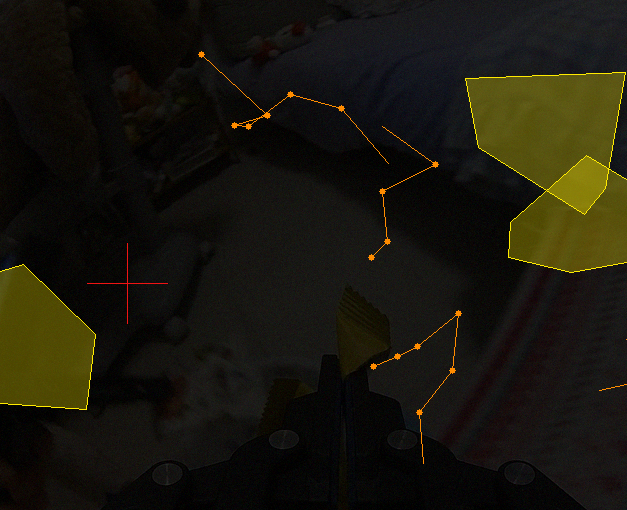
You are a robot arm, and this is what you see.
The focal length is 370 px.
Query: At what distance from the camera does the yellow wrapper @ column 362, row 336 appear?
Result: From the viewpoint of this photo, the yellow wrapper @ column 362, row 336 is 98 millimeters away.
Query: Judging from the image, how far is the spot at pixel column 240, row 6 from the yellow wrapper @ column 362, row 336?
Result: The 3D distance between the spot at pixel column 240, row 6 and the yellow wrapper @ column 362, row 336 comes to 1572 millimeters.
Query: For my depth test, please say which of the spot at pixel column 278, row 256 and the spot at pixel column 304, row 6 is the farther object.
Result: Of the spot at pixel column 278, row 256 and the spot at pixel column 304, row 6, the more distant from the viewpoint is the spot at pixel column 304, row 6.
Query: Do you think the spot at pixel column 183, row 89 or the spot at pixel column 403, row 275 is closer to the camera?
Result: Checking the spot at pixel column 183, row 89 against the spot at pixel column 403, row 275, the one with less depth is the spot at pixel column 403, row 275.
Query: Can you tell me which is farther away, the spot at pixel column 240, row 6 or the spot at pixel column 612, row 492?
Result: Of the spot at pixel column 240, row 6 and the spot at pixel column 612, row 492, the more remote from the camera is the spot at pixel column 240, row 6.
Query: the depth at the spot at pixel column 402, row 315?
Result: The spot at pixel column 402, row 315 sits 725 millimeters from the camera.
